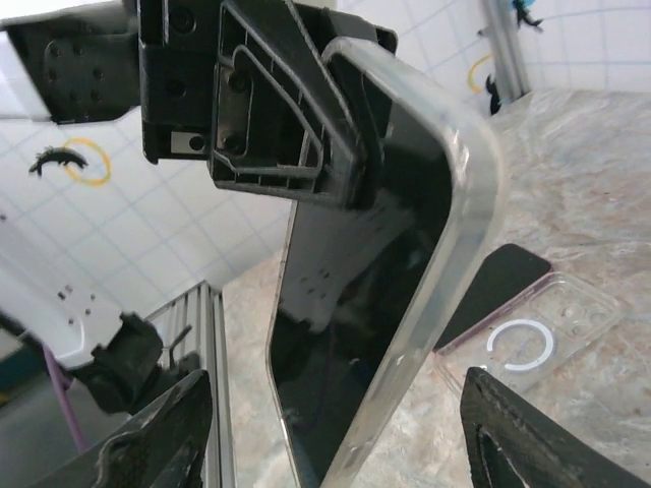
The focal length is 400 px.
The displacement from the fingertips to the phone case at <480, 180> in the end-effector frame is 22 millimetres to the right, 55 millimetres up and 10 millimetres back.
